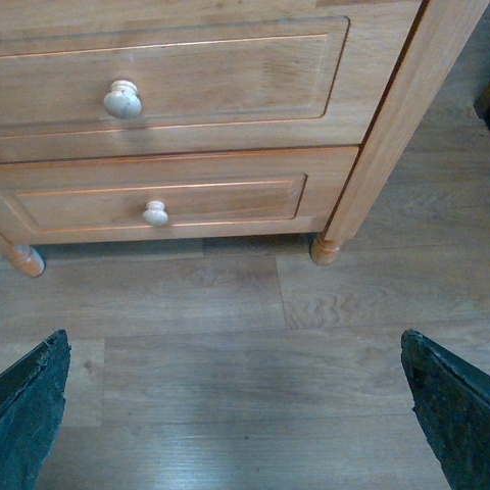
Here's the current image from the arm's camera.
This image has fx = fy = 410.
the knob at pixel column 123, row 102 grip opening:
23 mm
